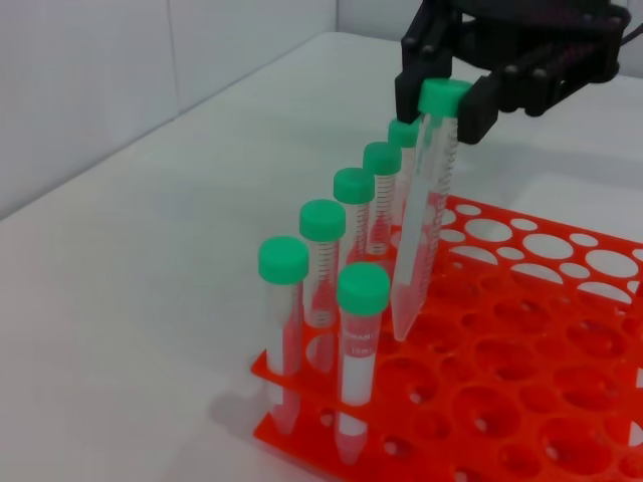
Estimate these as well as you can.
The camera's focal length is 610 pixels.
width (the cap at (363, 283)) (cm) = 1.9
